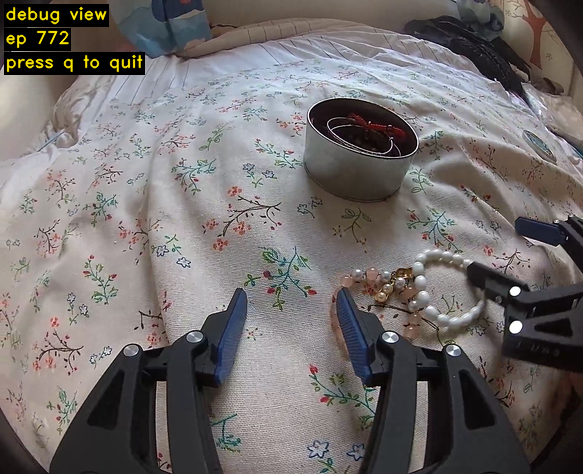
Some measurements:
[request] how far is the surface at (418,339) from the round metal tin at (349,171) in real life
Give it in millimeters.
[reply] 125
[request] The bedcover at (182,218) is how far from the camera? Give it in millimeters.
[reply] 159
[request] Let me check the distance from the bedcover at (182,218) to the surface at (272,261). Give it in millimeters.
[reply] 81
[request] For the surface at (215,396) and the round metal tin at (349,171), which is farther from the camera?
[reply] round metal tin at (349,171)
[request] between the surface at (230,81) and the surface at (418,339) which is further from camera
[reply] surface at (230,81)
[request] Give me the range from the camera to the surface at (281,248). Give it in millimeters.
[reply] 143
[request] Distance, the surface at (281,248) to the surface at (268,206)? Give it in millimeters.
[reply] 37
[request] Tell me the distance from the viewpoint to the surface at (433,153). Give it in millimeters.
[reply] 191
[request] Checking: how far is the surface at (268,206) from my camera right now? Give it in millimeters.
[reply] 163
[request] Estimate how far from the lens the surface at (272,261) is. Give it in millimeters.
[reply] 138
